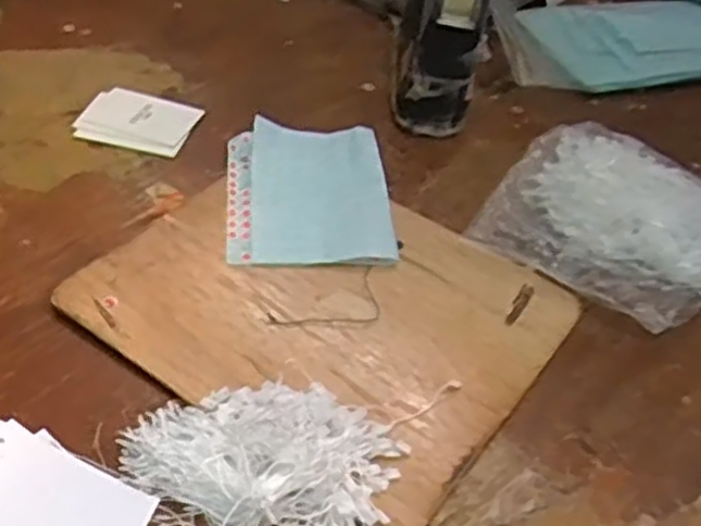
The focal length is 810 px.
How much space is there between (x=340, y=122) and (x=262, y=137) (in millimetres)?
92

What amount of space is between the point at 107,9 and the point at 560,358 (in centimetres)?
57.2

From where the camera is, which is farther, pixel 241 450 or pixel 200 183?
pixel 200 183

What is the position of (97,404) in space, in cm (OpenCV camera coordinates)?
(-15.3, 8.6, 47.5)

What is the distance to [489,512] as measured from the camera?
18.14 inches

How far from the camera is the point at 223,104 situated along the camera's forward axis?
71.8 centimetres

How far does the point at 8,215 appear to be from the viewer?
59.3cm

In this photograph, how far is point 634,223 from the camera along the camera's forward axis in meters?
0.635

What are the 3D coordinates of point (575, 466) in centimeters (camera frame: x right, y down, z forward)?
(13.4, 12.2, 49.1)

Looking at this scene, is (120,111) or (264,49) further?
(264,49)

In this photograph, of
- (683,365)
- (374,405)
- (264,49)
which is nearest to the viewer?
(374,405)

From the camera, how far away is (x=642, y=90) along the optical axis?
2.639ft

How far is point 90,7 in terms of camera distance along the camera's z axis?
0.821 meters

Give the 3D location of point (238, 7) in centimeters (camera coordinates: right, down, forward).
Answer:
(-11.7, -26.6, 85.0)

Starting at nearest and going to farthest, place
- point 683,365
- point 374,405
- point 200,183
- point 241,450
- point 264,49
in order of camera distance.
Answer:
point 241,450 → point 374,405 → point 683,365 → point 200,183 → point 264,49

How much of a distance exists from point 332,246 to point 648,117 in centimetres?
37.4

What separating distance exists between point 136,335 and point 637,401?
324 mm

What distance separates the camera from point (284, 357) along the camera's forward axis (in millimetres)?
513

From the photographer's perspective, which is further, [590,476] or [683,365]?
[683,365]

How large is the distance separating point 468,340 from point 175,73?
38.1 cm

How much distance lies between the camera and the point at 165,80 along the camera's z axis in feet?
2.410

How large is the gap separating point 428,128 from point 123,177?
266mm

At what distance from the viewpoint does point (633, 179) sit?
0.651 metres
